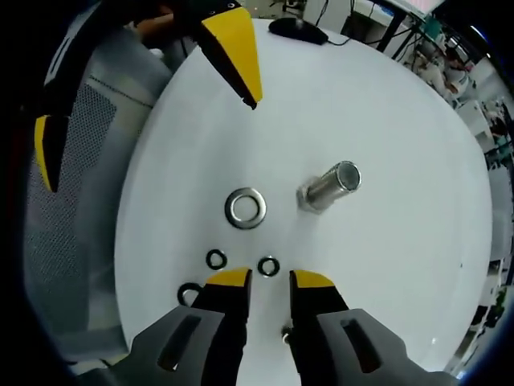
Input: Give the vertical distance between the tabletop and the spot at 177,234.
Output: 0.0 centimetres
